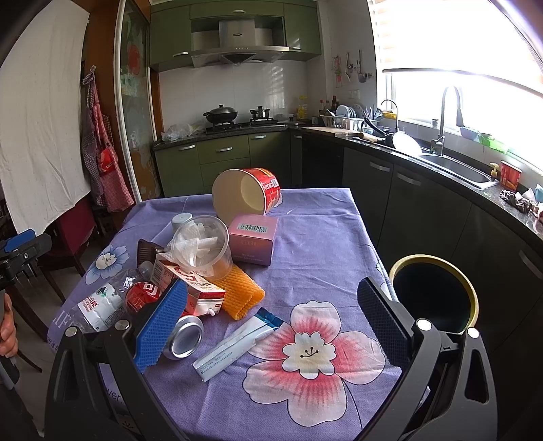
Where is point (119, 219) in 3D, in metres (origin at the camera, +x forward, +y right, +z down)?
(1.298, -1.144, -0.029)

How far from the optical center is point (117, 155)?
106.5cm

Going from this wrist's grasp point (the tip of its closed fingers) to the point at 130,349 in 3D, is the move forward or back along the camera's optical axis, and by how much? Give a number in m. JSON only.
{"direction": "back", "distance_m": 0.072}

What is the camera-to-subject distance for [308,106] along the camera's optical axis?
2211mm

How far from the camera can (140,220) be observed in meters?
0.524

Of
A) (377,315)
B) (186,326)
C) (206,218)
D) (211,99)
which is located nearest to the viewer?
(377,315)

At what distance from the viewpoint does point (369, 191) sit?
1002 mm

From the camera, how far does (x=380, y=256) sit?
99.4 cm

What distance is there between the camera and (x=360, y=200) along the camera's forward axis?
1099mm

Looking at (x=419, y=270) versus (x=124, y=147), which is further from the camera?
(x=124, y=147)

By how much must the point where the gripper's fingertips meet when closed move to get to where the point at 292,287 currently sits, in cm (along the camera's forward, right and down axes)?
(18.3, 3.4, 6.2)

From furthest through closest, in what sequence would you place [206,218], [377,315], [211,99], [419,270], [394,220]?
[211,99] → [394,220] → [419,270] → [206,218] → [377,315]

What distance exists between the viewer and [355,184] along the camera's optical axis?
3.623ft

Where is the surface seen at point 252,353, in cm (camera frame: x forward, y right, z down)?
(21.9, -2.1, 15.8)

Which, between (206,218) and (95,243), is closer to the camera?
(206,218)

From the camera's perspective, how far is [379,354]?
0.641 feet

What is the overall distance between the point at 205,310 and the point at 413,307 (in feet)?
1.663

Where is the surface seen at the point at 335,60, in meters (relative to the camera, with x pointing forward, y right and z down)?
(1.599, 0.687, -1.688)

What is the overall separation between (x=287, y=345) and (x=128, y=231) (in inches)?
19.97

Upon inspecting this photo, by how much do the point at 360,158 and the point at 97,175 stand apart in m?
1.611

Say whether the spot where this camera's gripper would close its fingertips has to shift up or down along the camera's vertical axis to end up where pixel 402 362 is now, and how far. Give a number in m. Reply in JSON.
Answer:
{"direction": "down", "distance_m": 0.017}

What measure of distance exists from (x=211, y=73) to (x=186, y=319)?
2470 mm

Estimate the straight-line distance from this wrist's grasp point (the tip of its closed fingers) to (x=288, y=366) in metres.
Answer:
0.150

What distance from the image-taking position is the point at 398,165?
0.757m

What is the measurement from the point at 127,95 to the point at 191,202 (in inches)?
49.95

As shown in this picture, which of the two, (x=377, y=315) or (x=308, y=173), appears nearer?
(x=377, y=315)

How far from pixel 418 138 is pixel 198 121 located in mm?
2131
